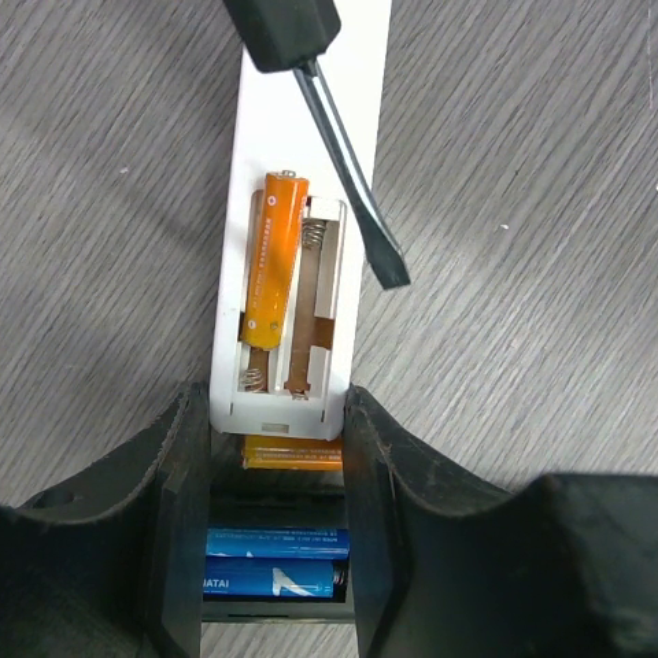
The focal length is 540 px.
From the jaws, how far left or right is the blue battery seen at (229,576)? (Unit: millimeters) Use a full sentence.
To line the gripper up with the blue battery seen at (229,576), it needs to move 13 millimetres to the left.
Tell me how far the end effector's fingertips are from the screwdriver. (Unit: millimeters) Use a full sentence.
From the end effector fingertips to the screwdriver it is 97 millimetres.
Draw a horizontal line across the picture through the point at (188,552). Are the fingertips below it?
No.
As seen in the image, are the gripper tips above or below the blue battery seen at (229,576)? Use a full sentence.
The gripper tips appear above the blue battery seen at (229,576) in the image.
